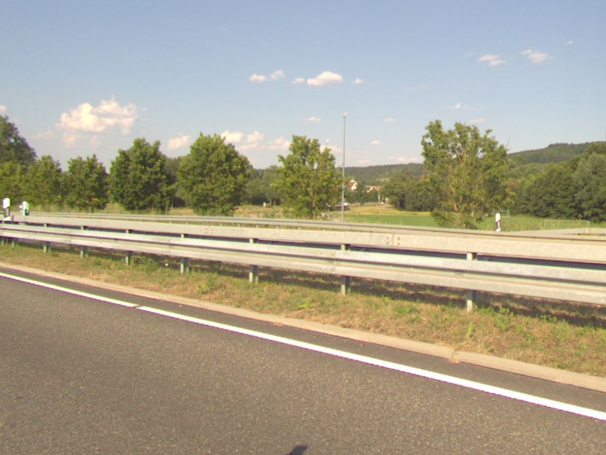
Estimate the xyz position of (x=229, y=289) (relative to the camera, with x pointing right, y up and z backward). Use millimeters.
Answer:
(-1182, -981, -10767)

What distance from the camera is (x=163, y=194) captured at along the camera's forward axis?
73.3 meters

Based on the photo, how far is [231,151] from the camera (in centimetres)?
6315

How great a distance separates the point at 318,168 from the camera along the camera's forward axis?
52.0m

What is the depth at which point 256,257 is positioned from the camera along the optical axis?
1034 cm

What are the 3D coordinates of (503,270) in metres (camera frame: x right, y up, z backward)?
(2.11, -0.44, -6.40)

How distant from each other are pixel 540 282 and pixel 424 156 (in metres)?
33.9

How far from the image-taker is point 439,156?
133 ft

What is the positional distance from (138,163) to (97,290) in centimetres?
6246

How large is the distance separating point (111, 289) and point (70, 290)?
70 cm

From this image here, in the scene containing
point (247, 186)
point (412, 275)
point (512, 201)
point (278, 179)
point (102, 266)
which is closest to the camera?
point (412, 275)

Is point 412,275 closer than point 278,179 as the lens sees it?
Yes

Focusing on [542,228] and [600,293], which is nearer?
[600,293]

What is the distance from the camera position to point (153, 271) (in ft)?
44.6

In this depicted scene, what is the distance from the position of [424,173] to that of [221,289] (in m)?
30.7

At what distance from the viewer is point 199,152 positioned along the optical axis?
61.7 metres

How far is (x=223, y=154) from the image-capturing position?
63965mm

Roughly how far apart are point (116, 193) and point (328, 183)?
108 feet

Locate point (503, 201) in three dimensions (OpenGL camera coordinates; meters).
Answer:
(12.50, 1.51, -37.60)

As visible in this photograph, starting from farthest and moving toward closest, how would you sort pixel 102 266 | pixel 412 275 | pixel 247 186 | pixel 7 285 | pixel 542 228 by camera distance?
pixel 247 186
pixel 542 228
pixel 102 266
pixel 7 285
pixel 412 275

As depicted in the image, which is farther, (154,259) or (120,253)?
(120,253)

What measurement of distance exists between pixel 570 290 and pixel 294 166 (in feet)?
146

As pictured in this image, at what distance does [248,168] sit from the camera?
64.9 metres
